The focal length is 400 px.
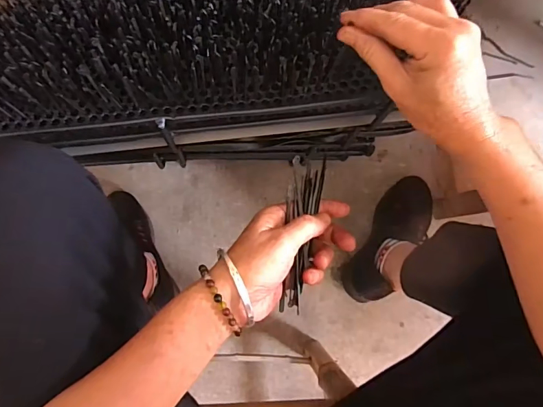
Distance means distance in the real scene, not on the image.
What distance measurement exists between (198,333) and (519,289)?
23.3cm

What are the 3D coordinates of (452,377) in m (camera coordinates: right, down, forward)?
(0.163, 0.157, 0.410)

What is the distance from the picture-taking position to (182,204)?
0.787 meters

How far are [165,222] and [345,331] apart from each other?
0.390 metres

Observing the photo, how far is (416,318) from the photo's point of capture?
31.27 inches

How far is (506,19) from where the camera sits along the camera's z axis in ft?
2.918

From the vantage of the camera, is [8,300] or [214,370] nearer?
[8,300]

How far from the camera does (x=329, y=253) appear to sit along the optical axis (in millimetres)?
347

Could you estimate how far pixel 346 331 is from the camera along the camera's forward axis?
0.779m

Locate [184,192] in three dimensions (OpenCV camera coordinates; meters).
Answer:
(-0.177, -0.025, 0.787)

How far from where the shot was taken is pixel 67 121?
35.7cm

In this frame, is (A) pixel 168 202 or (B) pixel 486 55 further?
(B) pixel 486 55

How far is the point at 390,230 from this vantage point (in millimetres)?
771

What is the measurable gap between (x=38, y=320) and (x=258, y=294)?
173 mm

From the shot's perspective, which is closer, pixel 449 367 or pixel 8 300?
pixel 8 300

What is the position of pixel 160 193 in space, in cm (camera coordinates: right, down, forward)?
(-22.4, -2.3, 78.1)

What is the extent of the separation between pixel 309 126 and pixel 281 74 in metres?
0.087

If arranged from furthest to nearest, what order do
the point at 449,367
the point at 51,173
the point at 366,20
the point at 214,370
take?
the point at 214,370
the point at 449,367
the point at 51,173
the point at 366,20

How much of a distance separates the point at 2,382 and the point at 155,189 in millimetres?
499

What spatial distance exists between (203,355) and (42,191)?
0.183m

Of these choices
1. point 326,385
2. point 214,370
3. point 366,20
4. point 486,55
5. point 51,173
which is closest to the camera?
point 366,20

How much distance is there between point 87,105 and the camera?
361mm

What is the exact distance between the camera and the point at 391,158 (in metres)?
0.817
